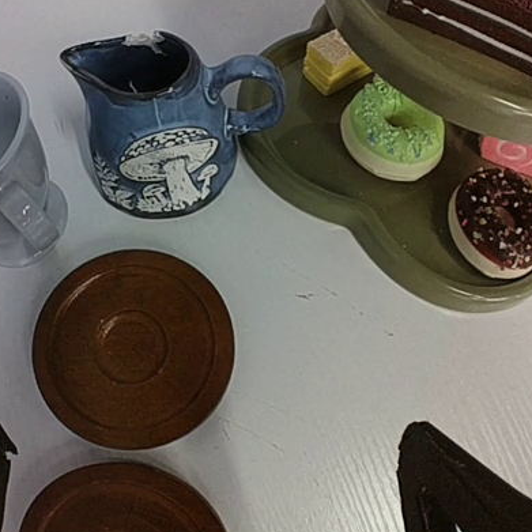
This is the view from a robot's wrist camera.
For pointing at the green doughnut at [392, 135], the required shift in the wrist image is up.
With respect to the fingers, the green doughnut at [392, 135] is located on the right.
To reach the chocolate doughnut at [498, 211], the hand has to go right.
